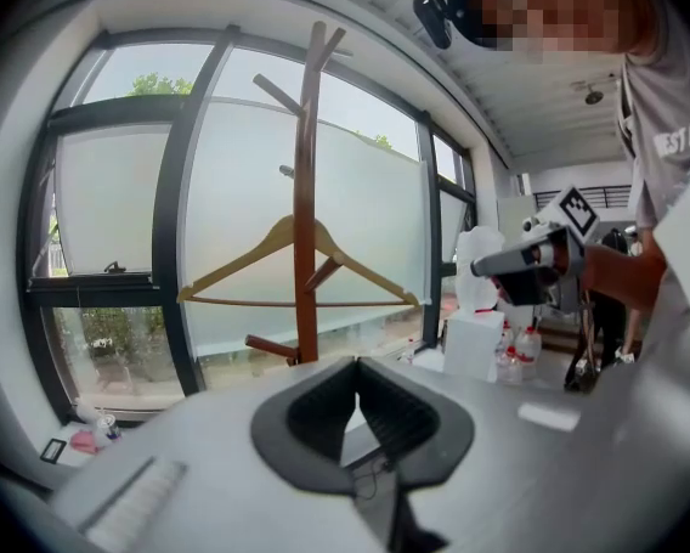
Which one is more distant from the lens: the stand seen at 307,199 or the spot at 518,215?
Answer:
spot at 518,215
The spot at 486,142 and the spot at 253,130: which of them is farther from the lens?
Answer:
spot at 486,142
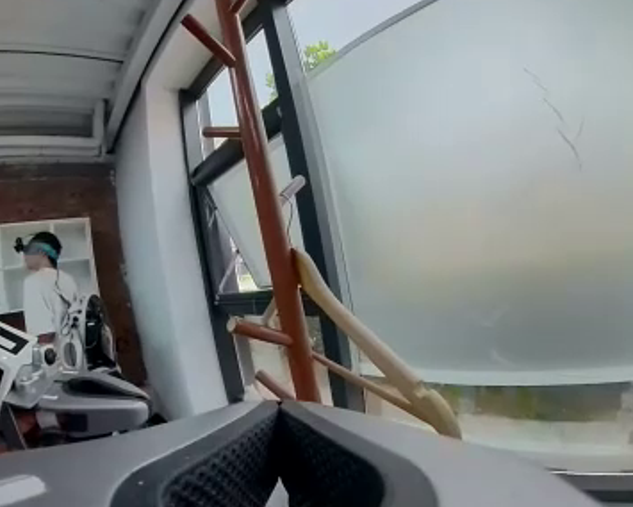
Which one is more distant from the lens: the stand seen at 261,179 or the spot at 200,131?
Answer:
spot at 200,131
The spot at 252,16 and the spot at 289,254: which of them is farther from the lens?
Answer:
spot at 252,16
